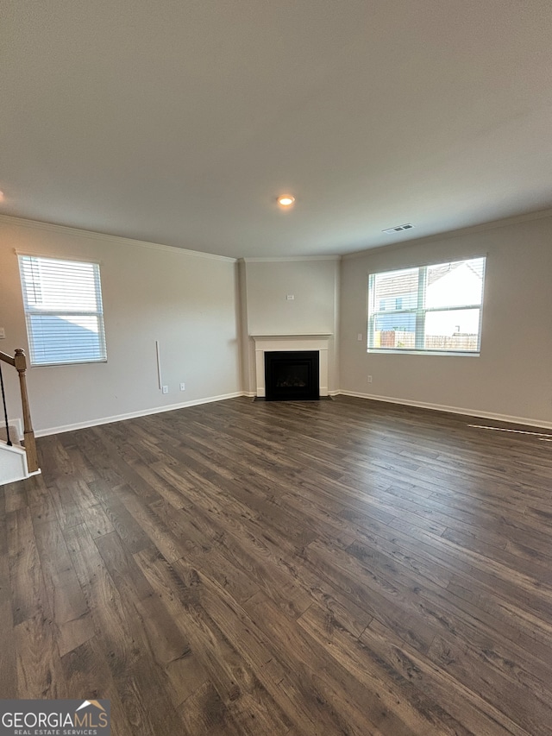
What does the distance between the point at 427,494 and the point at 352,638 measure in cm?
140

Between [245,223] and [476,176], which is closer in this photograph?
[476,176]

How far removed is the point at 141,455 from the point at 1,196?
290cm

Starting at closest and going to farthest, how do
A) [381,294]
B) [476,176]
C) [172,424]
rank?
[476,176] → [172,424] → [381,294]

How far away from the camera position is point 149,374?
15.6ft

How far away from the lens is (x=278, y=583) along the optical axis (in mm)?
1544

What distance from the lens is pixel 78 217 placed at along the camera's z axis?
3.51 m

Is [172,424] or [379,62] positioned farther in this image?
[172,424]

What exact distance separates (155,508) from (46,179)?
2.94m

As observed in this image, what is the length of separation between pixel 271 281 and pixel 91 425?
12.4 feet

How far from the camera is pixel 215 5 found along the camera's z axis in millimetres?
1273

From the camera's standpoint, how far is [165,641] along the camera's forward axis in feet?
4.13

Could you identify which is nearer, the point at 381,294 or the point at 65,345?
the point at 65,345

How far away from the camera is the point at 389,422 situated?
13.7ft

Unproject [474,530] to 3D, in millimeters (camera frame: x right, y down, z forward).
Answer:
(1287, 1050, 1931)

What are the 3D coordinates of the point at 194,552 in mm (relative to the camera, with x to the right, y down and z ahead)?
(-485, 1098, 1774)

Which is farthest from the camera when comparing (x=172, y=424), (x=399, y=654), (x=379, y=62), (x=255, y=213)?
(x=172, y=424)

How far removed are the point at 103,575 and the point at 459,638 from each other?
1.74 metres

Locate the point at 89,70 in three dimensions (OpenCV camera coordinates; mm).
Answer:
(-985, -1570, 1573)

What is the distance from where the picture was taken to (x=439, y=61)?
155 centimetres

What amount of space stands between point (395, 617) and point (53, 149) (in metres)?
3.61

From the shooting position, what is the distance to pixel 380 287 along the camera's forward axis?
527cm

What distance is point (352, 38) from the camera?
142 cm
